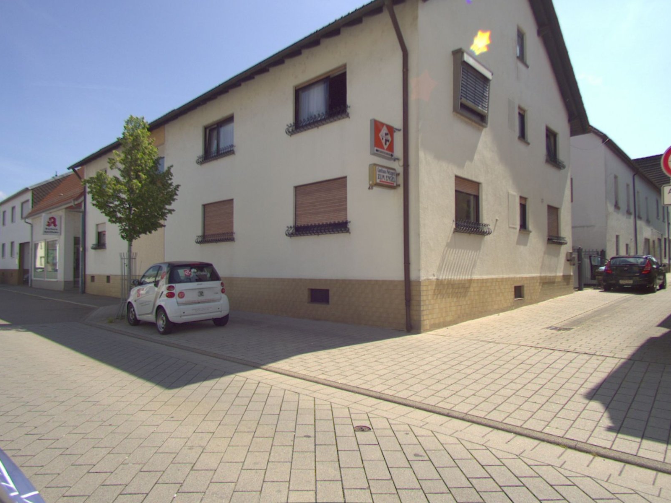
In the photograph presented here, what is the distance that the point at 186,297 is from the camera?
9054 mm

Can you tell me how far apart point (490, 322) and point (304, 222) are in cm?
519

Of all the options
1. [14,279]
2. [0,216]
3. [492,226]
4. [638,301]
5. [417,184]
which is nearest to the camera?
[417,184]

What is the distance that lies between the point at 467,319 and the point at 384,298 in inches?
86.3

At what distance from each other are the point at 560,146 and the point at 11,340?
17571 mm

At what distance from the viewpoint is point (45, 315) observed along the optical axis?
512 inches

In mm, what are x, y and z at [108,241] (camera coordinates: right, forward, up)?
(-11309, 20655, 505)

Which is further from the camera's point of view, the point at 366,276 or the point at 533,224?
the point at 533,224

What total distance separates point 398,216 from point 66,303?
16.2 m

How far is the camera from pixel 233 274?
13.3m

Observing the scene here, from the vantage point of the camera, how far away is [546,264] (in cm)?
1427

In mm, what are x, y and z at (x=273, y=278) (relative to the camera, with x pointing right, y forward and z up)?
(-1763, 11920, -749)

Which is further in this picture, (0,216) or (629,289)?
(0,216)

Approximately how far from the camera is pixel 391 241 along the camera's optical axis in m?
9.23

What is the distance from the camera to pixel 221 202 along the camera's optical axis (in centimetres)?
1409

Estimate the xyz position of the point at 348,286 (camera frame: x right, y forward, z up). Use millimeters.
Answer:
(306, 10052, -831)

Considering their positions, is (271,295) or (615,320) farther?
(271,295)

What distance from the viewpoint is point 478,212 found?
12271 millimetres

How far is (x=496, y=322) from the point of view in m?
9.58

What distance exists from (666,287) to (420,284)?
15760 mm

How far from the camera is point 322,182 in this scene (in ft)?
35.7

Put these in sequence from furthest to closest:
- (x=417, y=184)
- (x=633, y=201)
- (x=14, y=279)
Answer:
(x=14, y=279) > (x=633, y=201) > (x=417, y=184)

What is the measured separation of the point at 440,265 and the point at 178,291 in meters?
5.70
